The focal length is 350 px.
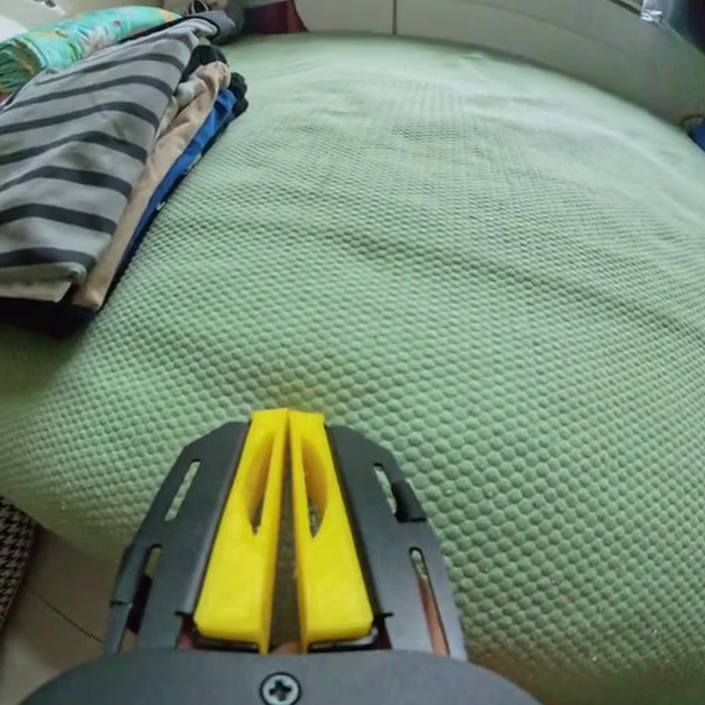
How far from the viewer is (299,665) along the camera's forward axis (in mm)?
38

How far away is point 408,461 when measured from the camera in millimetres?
137

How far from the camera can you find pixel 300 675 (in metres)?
0.037

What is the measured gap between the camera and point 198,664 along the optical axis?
0.115ft

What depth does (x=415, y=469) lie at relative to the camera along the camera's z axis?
13.6cm

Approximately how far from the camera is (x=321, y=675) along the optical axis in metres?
0.037

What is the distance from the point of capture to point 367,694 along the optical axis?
3.6cm

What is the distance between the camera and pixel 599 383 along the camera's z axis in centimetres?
15.8
